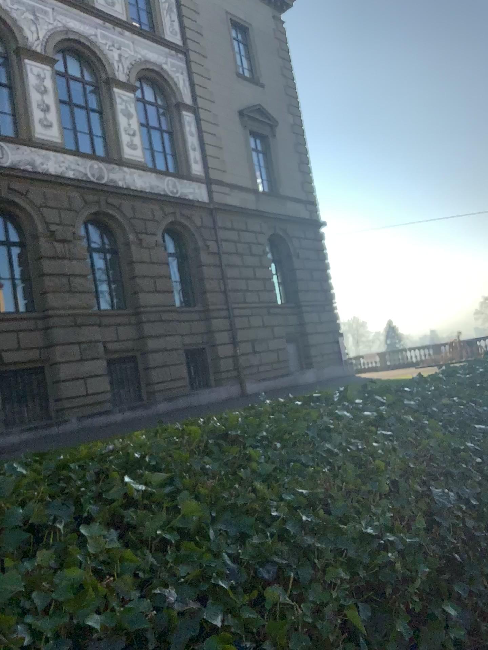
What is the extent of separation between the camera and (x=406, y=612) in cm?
142

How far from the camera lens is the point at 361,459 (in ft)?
5.93

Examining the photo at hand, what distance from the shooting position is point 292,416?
2.08 meters

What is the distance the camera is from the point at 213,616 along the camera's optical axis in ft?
3.26

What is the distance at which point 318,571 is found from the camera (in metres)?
1.20

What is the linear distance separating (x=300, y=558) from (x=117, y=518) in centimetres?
42

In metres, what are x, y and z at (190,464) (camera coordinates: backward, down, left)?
(-1.48, 0.40, 0.14)

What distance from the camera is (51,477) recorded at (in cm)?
130

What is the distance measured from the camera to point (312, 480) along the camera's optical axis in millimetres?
1559

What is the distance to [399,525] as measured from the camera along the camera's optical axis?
5.14 feet

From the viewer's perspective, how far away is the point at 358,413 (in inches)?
87.7

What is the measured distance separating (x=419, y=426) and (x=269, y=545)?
1241 millimetres

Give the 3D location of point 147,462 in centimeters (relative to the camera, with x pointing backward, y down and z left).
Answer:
(-150, 40, 26)

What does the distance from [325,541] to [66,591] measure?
25.2 inches

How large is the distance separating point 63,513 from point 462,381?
257cm

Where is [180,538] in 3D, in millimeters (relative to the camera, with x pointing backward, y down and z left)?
(-1226, 496, 140)
